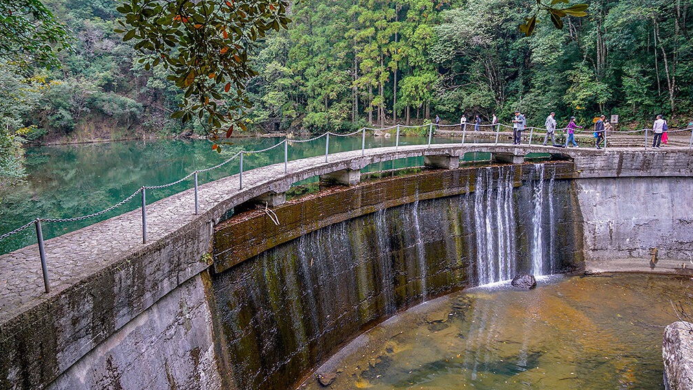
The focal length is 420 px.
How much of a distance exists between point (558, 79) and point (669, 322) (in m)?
20.8

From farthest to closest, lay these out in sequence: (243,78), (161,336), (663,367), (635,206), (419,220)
1. (635,206)
2. (419,220)
3. (663,367)
4. (161,336)
5. (243,78)

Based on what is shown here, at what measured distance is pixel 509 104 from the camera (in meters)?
33.2

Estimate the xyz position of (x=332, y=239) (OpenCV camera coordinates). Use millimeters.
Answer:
(-339, 1099, 10281)

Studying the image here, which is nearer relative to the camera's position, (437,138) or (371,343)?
(371,343)

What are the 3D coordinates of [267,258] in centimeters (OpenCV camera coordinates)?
(-160, 130, 848)

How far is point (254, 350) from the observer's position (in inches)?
305

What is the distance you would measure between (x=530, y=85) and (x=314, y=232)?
94.4 feet

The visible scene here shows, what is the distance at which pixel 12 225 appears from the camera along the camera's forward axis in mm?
13675

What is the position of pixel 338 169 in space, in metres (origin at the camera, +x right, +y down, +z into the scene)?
(-0.22, -0.65, 10.86)

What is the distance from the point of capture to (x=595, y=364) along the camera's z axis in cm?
938

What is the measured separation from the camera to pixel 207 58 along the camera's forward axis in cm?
348

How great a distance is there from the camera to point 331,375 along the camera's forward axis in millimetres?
8883

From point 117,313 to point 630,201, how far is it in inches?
662

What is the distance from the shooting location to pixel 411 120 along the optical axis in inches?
1581

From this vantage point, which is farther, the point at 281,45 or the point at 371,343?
the point at 281,45

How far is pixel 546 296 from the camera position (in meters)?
12.7

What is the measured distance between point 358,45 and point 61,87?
26.7m

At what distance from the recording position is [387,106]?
41.9 meters

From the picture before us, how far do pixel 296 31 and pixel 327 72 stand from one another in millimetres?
5486

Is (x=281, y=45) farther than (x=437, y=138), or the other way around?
(x=281, y=45)

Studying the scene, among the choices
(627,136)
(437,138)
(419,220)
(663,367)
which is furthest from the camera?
(437,138)

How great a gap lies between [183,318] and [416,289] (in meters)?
7.22
